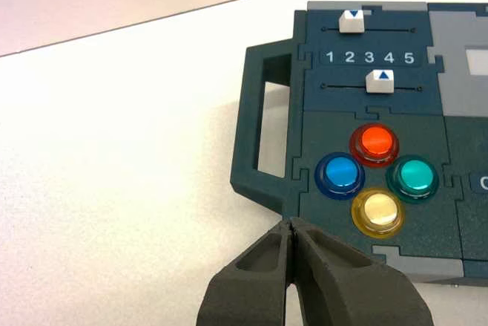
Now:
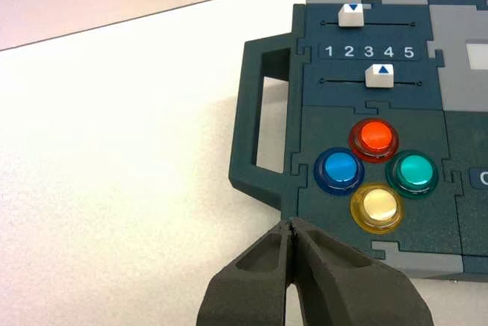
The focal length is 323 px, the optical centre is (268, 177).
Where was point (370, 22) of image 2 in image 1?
[370, 28]
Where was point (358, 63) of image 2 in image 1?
[359, 69]
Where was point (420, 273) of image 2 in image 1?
[421, 277]
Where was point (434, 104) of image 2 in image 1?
[435, 109]
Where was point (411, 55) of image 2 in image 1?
[411, 61]
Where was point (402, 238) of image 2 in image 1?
[403, 243]
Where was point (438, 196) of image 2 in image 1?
[438, 201]
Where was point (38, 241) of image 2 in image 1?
[40, 245]
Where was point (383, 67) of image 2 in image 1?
[383, 72]
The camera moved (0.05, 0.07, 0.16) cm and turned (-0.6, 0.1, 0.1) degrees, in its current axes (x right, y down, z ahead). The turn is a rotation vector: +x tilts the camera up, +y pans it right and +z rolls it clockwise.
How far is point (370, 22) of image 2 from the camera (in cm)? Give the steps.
Same point in image 1: (370, 28)
Lens distortion: small
With the camera's turn undone = (370, 28) rotated by (0.6, -0.1, -0.1) degrees = (370, 24)
Shift in y = 24 - 22 = 2 px, too small to triangulate
Depth by eye ≈ 25.4 cm
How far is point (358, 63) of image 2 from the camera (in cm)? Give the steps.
Same point in image 1: (359, 69)
Lens distortion: small
With the camera's turn undone = (359, 69) rotated by (0.6, -0.1, -0.1) degrees = (359, 65)
Shift in y = 65 - 63 = 2 px, too small to triangulate
Depth by eye ≈ 24.0 cm
